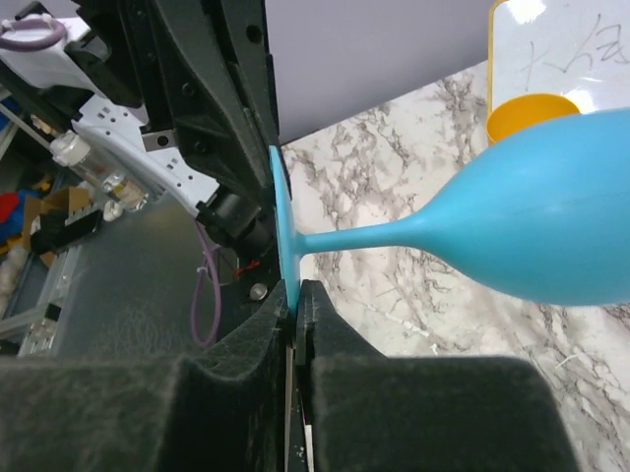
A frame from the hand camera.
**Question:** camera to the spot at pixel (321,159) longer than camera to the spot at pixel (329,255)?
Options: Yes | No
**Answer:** Yes

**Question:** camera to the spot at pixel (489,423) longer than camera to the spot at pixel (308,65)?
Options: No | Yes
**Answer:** No

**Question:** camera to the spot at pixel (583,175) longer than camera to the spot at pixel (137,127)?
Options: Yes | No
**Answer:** No

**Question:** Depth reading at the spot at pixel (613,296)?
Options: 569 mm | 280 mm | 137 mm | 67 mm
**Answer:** 137 mm

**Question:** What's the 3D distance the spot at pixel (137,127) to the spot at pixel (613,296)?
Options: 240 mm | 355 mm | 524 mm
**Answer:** 524 mm

